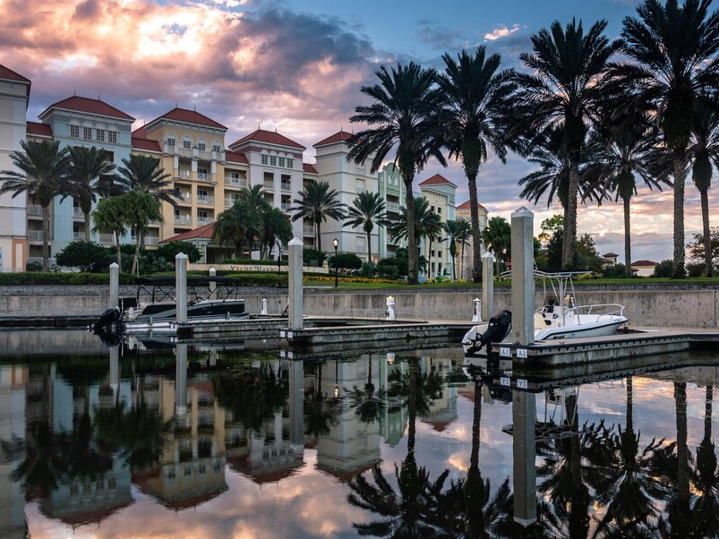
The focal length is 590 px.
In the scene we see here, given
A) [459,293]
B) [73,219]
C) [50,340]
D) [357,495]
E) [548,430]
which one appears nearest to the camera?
[357,495]

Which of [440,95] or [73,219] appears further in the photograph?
[73,219]

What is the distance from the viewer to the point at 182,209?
249ft

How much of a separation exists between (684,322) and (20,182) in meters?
56.1

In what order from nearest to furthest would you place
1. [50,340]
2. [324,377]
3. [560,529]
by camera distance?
[560,529] → [324,377] → [50,340]

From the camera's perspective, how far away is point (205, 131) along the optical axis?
77.7 meters

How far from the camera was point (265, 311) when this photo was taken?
38414mm

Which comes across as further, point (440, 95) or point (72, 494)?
point (440, 95)

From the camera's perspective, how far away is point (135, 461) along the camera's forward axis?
7.61 metres

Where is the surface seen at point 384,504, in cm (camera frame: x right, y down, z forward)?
(26, 238, 585)

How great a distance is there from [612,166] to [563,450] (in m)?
35.7

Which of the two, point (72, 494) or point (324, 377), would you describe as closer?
point (72, 494)

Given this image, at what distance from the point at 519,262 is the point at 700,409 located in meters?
6.51

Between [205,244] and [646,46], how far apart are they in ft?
168

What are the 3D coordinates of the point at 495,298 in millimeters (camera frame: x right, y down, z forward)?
(7337, 1569, 30873)

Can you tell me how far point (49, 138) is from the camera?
6628cm

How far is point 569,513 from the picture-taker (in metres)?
5.31

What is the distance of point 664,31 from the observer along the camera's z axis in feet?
82.8

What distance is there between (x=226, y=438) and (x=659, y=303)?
22.1 m

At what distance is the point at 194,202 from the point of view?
2972 inches

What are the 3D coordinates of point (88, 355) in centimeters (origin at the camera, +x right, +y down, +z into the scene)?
(-895, 291, 2046)

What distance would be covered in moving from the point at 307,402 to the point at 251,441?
303 cm

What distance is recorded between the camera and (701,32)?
81.1 ft
